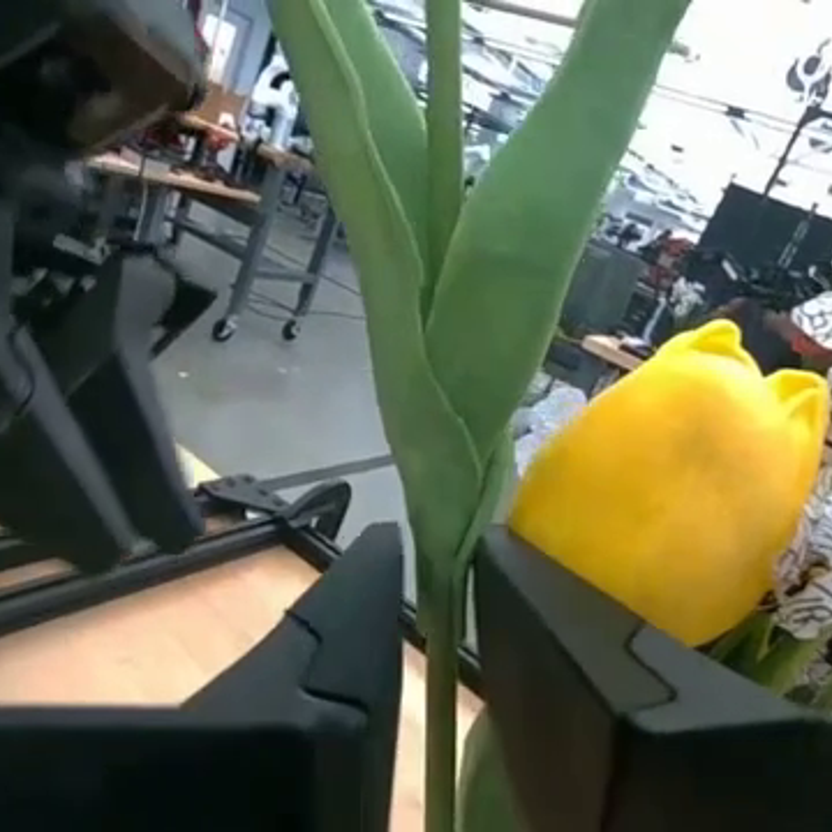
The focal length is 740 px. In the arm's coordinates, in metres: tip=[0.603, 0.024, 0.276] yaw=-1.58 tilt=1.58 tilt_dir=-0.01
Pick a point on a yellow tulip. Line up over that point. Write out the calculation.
Yellow tulip: at (673, 472)
Where the gripper would land: (434, 545)
Offset right in the image ≈ 0.028 m
Offset up in the image ≈ -0.002 m
Image right, in the arm's axes = (cos(yaw), sin(yaw)) = (cos(-1.58), sin(-1.58)) = (-0.009, -1.000)
Image up, in the arm's axes = (-sin(yaw), cos(yaw)) = (1.000, -0.009)
Move = offset right × image right + offset up × image up = 0.028 × (-0.009, -1.000) + (-0.002) × (1.000, -0.009) = (-0.002, -0.028) m
Goal = tip + move = (0.603, 0.024) + (-0.002, -0.028) = (0.601, -0.004) m
Distance to move = √((-0.002)² + (-0.028)²) = 0.028 m
Lined up before moving (within 0.02 m)? 0.028 ≥ 0.02, so no
